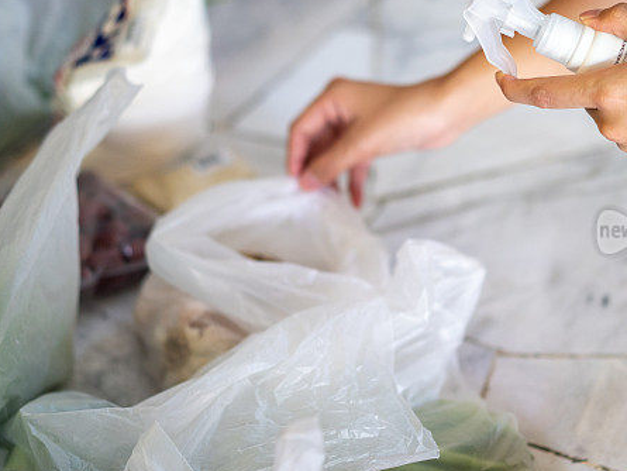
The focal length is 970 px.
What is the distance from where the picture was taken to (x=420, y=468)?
35.6 inches

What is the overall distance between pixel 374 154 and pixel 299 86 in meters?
0.47

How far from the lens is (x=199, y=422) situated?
84cm

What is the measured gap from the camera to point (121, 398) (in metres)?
1.10

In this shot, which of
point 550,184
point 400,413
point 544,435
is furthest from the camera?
point 550,184

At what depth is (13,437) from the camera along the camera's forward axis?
894 mm

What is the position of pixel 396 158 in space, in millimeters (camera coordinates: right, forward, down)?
(123, 1426, -114)

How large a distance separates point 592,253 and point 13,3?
0.89 m

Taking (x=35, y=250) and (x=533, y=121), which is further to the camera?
(x=533, y=121)

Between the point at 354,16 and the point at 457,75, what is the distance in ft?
2.17

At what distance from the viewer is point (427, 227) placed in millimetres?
1317

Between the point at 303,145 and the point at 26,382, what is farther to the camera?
the point at 303,145

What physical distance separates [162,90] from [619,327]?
0.65m

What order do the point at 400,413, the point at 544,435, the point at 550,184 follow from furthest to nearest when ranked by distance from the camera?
1. the point at 550,184
2. the point at 544,435
3. the point at 400,413

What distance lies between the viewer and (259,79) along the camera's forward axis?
1.55 meters

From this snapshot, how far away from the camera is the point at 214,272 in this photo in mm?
1003

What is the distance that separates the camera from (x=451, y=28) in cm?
163

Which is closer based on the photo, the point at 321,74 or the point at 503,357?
the point at 503,357

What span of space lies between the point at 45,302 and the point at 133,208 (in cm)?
29

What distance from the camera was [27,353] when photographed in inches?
37.0

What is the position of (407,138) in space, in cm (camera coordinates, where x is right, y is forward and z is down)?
(11, 108, -11)

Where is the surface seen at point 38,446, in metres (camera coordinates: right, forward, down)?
(-0.24, 0.85, 0.18)

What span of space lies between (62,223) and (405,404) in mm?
362
